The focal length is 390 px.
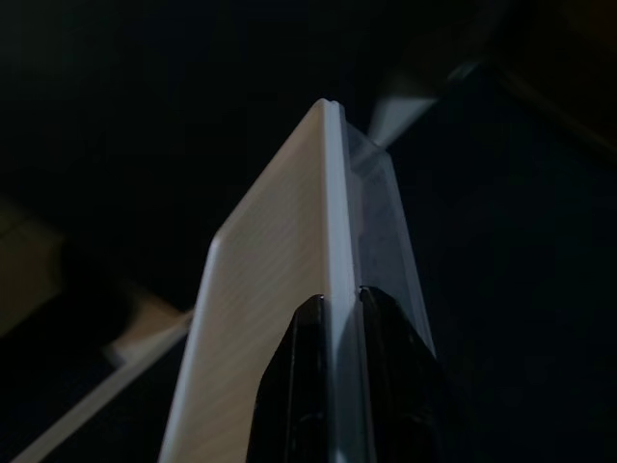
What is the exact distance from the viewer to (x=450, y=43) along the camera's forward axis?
816 mm

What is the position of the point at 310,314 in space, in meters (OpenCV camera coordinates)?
(0.001, 0.022, 0.097)

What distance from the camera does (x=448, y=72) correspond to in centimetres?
86.3

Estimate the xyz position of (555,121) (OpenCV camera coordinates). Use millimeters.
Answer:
(539, -228, 843)

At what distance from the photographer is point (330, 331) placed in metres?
0.094

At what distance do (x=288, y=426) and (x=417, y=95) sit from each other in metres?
0.924

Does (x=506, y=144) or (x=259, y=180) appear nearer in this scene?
(x=259, y=180)

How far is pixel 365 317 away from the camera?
9.6 cm

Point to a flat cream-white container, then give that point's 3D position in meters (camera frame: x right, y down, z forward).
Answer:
[269, 280], at (-0.018, 0.026, 0.190)

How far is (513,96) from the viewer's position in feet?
2.906

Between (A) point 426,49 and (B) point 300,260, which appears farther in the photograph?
(A) point 426,49

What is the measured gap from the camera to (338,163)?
0.534 ft

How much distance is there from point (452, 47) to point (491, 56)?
122 mm

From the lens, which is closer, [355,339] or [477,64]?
[355,339]

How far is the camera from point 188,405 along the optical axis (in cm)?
22.0

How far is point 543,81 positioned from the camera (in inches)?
32.74

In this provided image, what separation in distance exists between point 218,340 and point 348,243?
131 millimetres
